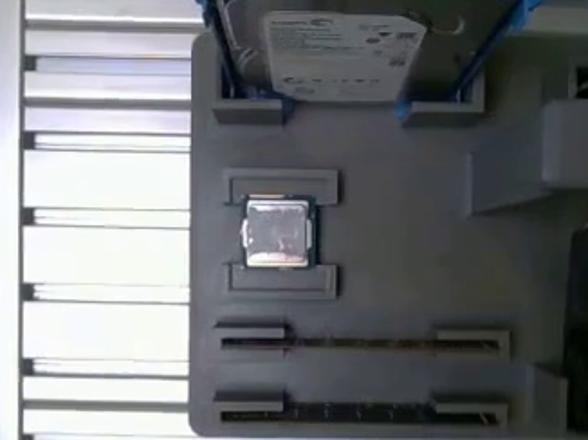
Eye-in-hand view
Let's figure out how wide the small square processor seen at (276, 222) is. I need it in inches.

about 1.4 inches

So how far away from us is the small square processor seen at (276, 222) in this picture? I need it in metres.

about 0.351 metres

